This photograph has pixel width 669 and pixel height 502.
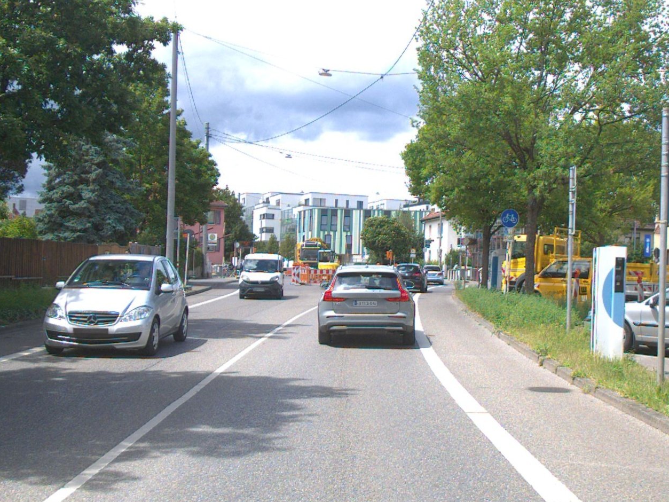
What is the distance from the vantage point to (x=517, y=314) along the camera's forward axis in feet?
60.0

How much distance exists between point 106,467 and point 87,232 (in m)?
37.7

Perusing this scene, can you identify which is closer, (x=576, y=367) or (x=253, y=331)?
(x=576, y=367)

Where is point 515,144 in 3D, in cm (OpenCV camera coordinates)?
(576, -322, 2744)

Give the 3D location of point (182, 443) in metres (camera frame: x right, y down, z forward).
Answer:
(-1.28, 1.54, 7.22)

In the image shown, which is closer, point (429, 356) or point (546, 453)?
point (546, 453)

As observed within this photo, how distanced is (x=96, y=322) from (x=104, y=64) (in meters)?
9.37

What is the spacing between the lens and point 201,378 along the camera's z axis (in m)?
11.3

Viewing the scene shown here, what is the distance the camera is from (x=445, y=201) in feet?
140

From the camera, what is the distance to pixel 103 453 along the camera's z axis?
6.81m

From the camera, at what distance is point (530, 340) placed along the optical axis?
1551cm

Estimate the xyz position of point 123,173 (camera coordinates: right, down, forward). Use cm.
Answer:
(-1092, -379, 4463)

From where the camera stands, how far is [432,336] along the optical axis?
18.3 meters

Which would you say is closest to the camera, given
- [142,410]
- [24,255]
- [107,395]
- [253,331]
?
[142,410]

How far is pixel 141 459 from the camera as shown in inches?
265

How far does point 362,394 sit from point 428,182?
35.9 metres

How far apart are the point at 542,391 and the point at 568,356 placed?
97.7 inches

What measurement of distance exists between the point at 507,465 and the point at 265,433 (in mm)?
2254

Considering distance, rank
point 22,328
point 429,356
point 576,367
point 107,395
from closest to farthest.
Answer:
point 107,395
point 576,367
point 429,356
point 22,328

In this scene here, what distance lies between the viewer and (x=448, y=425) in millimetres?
8313

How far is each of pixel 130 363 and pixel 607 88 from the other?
1432 cm

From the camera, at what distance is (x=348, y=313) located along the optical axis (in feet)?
50.6

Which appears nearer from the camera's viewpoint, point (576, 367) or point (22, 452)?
point (22, 452)
